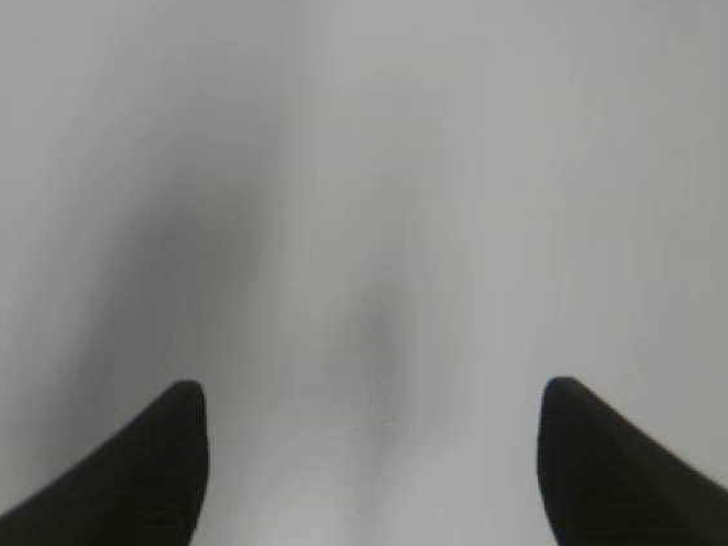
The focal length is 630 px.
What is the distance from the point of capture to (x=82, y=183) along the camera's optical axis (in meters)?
0.23

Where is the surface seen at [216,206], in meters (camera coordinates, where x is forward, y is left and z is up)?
(0.233, 0.055, 0.025)

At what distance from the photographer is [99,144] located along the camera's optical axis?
0.23 m

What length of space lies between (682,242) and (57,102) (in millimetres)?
247

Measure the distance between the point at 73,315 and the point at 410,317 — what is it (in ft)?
0.39

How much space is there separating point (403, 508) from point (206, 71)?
0.18 metres

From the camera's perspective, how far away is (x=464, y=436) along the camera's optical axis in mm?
230

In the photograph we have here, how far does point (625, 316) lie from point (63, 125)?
22.3 centimetres

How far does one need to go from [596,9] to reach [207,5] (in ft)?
0.54

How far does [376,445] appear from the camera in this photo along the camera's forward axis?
0.23m

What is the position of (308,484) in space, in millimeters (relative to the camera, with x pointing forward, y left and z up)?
(220, 19, -72)

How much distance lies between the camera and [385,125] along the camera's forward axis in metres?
0.25

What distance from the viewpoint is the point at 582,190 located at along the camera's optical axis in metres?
0.25

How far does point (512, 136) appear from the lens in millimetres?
254

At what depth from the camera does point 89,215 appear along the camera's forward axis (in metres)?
0.23

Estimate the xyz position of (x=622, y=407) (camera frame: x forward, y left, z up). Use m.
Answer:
(0.240, -0.096, -0.050)

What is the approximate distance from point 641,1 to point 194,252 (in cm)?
21.9

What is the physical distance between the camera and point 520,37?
0.26 meters
